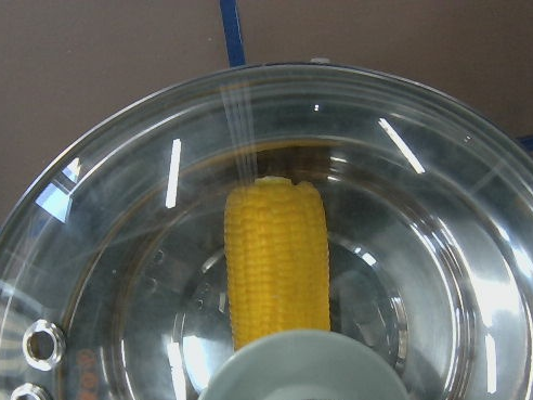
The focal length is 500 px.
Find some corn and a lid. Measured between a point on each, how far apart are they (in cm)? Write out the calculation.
Corn: at (277, 261), depth ≈ 23.1 cm
Lid: at (462, 272), depth ≈ 25.8 cm
Gap across the image ≈ 9.5 cm
Depth gap = 25.8 - 23.1 = 2.7 cm
Straight-line distance = √(gap across the image² + depth gap²) = √(9.5² + 2.7²) = 9.9 cm
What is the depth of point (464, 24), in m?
0.31
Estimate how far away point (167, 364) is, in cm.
27.6
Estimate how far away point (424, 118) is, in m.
0.19
